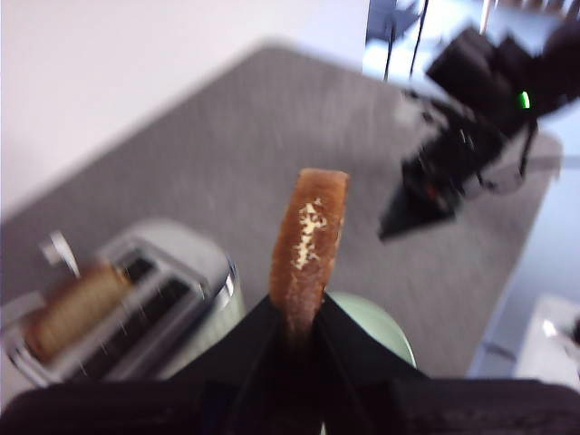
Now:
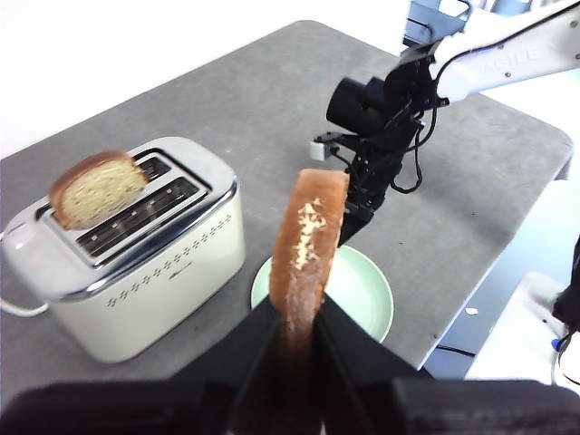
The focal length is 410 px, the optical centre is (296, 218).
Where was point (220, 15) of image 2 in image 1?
[180, 55]
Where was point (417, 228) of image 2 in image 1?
[422, 264]
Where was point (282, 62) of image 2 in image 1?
[252, 93]
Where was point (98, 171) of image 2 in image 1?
[77, 290]
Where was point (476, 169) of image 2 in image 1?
hidden
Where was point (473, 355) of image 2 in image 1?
hidden
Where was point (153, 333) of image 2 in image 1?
out of view
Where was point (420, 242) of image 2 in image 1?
[428, 280]
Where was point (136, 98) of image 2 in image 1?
[104, 157]
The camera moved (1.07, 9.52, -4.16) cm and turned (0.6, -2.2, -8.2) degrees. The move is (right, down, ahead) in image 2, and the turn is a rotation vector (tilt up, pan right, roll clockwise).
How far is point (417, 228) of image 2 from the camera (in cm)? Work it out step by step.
In image 1: (422, 264)
Lens distortion: small
Corrected for the turn = (422, 264) rotated by (-0.6, 2.2, 8.2) degrees = (431, 288)
Parallax in y = 288 − 228 = 60 px
Pixels from centre = 288 − 218 = 70 px
Depth = (focal length × move down − pixels from centre × move ahead) / parallax = (410 × 9.52 − 70 × (-4.16)) / 60 = (3903.2 − (-291.2)) / 60 = 4194.4 / 60 = 69.9 cm
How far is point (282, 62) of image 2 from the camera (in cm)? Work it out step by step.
In image 1: (252, 93)
Lens distortion: small
Corrected for the turn = (252, 93) rotated by (-0.6, 2.2, 8.2) degrees = (286, 94)
Parallax in y = 94 − 62 = 32 px
Pixels from centre = 94 − 218 = -124 px
Depth = (focal length × move down − pixels from centre × move ahead) / parallax = (410 × 9.52 − (-124) × (-4.16)) / 32 = (3903.2 − 515.84) / 32 = 3387.36 / 32 = 105.9 cm
